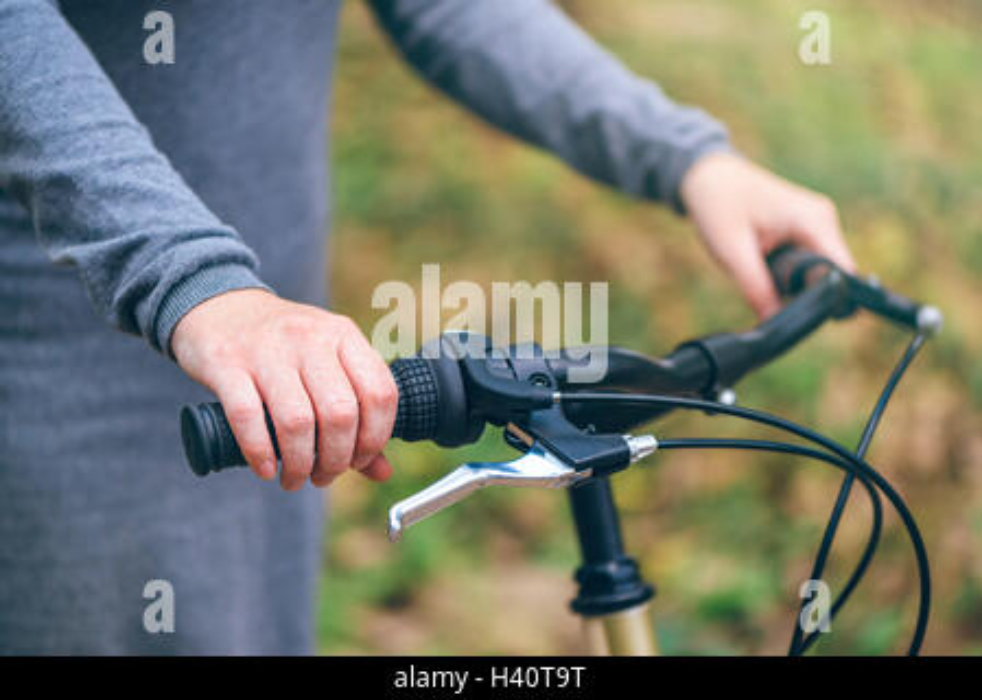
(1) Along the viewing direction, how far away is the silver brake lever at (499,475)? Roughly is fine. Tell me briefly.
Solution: I'd say 845 millimeters.
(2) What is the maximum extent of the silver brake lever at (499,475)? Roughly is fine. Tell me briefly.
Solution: 144 millimeters or so.
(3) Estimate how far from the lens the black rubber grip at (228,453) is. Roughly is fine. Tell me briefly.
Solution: That's 822 millimeters.
